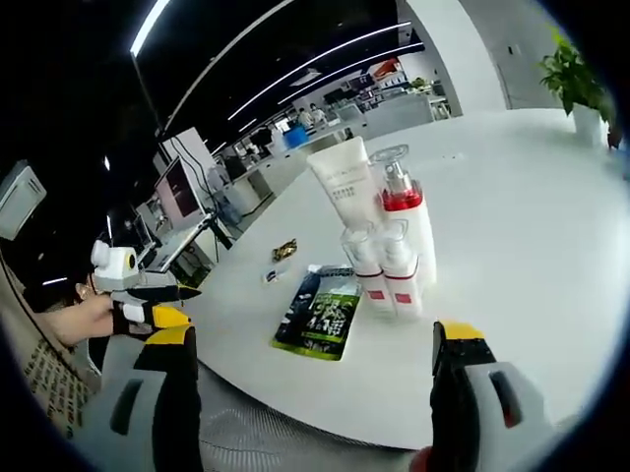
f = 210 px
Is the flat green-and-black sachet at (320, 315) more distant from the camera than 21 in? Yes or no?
no
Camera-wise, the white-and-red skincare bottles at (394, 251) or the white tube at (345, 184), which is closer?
the white-and-red skincare bottles
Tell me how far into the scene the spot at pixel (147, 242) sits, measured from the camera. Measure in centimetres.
114.0 cm
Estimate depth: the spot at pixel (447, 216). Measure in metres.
0.291 m
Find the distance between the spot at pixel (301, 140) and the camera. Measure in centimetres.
264.9 cm
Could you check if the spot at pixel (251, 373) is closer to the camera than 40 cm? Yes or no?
yes
